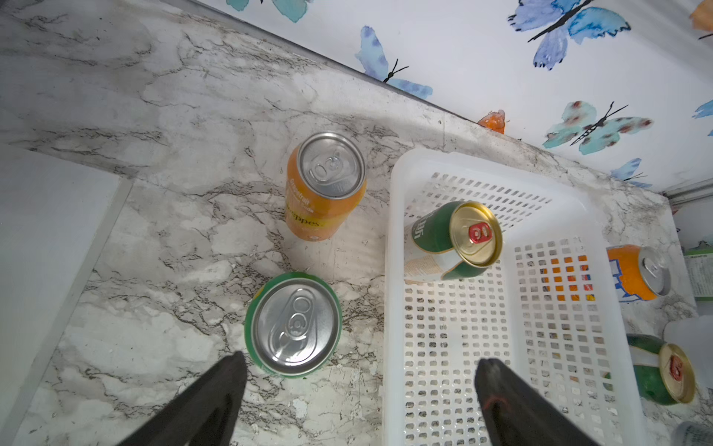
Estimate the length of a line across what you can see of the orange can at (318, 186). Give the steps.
Physical size ≈ 6.1 cm
Opposite edges: (286, 185), (365, 188)
Size in pixels = √((365 − 286)² + (188 − 185)²) = 79 px
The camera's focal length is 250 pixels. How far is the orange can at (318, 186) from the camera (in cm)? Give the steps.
Depth = focal length × physical size ÷ size in pixels = 250 × 6.1 ÷ 79 = 19.3 cm
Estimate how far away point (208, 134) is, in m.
0.280
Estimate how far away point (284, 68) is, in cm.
33.3
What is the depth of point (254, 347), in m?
0.148
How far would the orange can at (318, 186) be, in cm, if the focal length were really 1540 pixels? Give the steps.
Depth = focal length × physical size ÷ size in pixels = 1540 × 6.1 ÷ 79 = 118.9 cm
